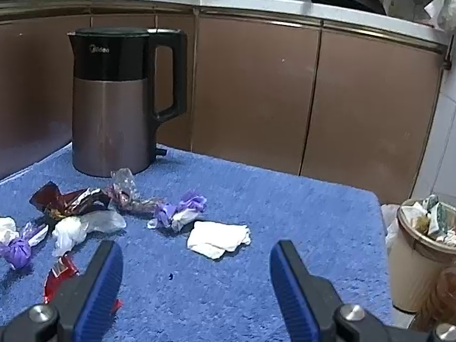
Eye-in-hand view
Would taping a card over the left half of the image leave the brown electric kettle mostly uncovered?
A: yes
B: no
B

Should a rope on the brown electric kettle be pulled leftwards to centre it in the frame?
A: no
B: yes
A

